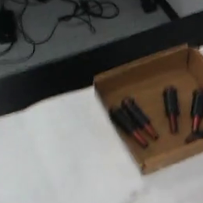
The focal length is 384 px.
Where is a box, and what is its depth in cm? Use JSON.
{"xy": [193, 149], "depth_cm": 50.7}
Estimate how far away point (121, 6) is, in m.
1.891
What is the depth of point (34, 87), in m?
0.609
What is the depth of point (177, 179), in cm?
50.8
